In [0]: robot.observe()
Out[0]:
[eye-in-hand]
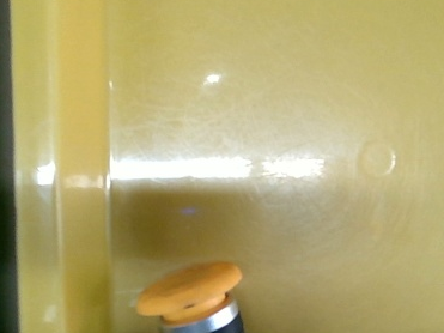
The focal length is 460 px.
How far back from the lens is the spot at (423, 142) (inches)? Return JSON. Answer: {"result_in": 7.5}
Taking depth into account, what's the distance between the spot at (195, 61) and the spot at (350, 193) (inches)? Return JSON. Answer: {"result_in": 3.2}
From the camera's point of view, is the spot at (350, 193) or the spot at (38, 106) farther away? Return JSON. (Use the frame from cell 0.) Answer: {"result": "spot at (350, 193)"}
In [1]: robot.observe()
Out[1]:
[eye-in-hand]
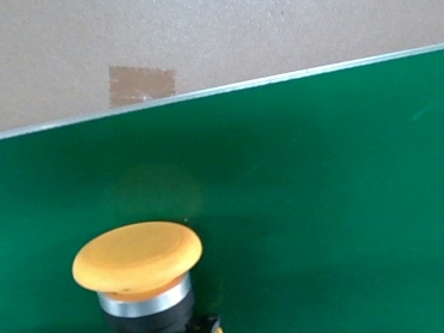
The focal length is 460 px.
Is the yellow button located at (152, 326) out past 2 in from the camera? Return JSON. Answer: {"result": true}
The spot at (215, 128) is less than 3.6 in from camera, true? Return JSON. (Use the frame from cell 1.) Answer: {"result": false}
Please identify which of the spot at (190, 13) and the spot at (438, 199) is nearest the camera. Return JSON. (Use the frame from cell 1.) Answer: {"result": "spot at (438, 199)"}
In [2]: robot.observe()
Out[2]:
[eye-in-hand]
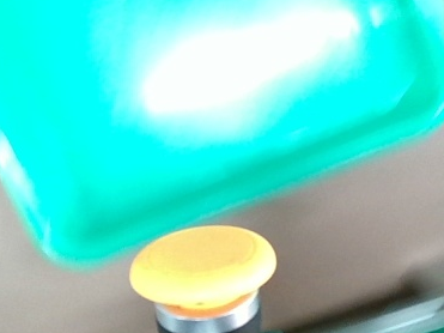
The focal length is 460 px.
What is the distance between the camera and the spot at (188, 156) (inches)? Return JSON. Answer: {"result_in": 10.9}
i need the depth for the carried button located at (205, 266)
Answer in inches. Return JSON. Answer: {"result_in": 4.9}
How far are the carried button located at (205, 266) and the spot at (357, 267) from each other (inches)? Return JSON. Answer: {"result_in": 7.0}
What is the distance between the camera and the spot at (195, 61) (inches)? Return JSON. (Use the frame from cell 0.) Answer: {"result_in": 7.4}
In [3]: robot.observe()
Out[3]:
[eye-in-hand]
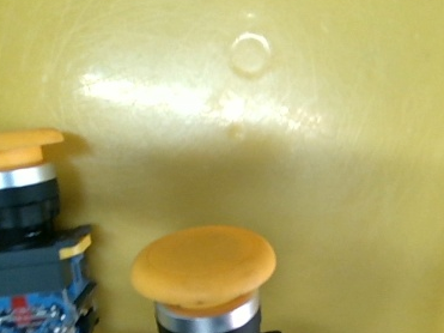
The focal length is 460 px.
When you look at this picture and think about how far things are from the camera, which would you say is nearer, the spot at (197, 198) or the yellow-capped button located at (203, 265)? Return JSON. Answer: {"result": "yellow-capped button located at (203, 265)"}
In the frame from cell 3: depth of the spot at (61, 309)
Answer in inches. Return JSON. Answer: {"result_in": 6.2}
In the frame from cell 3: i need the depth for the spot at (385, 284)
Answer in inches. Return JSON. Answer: {"result_in": 7.2}
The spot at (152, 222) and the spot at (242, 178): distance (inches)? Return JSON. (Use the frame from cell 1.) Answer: {"result_in": 1.3}
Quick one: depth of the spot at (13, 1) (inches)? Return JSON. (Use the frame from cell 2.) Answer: {"result_in": 11.0}
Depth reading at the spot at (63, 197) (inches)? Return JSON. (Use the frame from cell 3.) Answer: {"result_in": 7.2}
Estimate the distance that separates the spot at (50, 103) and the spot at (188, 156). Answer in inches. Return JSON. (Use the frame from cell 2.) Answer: {"result_in": 3.4}
